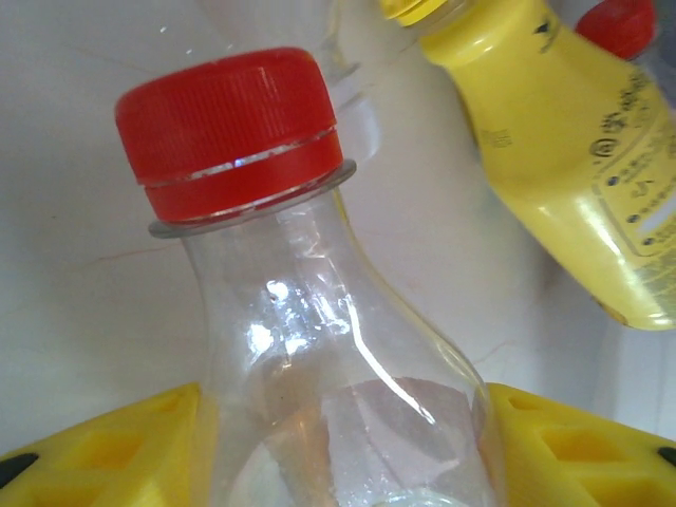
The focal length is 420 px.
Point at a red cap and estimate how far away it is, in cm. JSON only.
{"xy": [188, 126], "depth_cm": 6.4}
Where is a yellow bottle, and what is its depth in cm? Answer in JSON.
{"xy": [574, 127], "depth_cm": 13.8}
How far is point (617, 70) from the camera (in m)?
0.139
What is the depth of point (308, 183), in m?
0.071
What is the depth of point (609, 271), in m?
0.175
